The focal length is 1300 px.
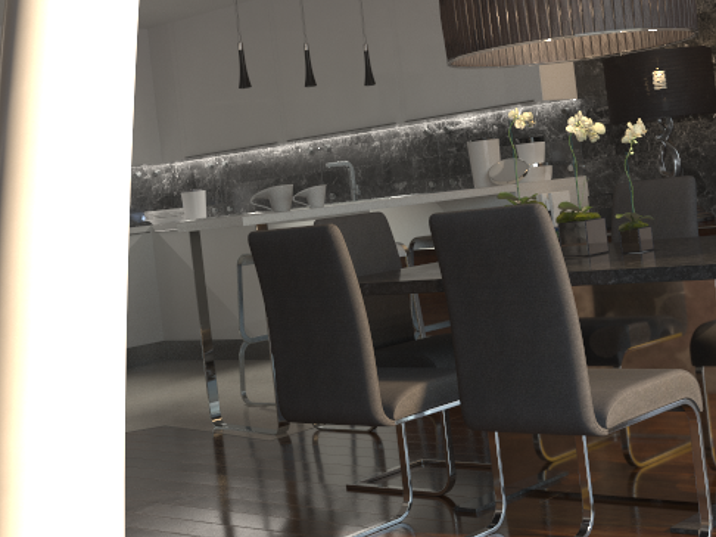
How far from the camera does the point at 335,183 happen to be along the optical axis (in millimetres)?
9237

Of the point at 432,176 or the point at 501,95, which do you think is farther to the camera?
the point at 432,176

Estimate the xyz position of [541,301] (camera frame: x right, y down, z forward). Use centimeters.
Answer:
(44, 8, 308)

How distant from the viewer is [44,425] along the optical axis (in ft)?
1.28

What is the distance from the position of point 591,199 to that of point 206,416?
104 inches

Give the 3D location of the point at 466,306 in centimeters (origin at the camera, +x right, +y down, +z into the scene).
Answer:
(27, 9, 324)

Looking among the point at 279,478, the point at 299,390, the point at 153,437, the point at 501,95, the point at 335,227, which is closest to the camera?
the point at 335,227

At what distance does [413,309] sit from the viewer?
650cm

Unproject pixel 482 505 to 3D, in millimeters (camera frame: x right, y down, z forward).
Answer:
(397, 746, 4157)

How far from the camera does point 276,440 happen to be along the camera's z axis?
5.88 m

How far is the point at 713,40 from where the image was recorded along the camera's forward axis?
7.02 metres

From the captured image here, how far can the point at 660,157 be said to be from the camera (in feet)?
22.8

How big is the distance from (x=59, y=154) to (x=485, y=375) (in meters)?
2.87

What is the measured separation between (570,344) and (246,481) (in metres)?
2.31

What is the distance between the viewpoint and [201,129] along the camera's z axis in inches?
382

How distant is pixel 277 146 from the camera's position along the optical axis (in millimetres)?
9573

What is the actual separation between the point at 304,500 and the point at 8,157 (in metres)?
4.28

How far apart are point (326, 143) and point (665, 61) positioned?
321 cm

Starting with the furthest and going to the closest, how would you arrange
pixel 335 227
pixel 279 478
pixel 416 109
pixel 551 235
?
pixel 416 109 → pixel 279 478 → pixel 335 227 → pixel 551 235

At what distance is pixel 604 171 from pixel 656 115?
101 centimetres

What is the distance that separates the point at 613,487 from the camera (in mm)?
4043

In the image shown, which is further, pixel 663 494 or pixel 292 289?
pixel 663 494

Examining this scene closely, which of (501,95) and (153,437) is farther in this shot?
(501,95)
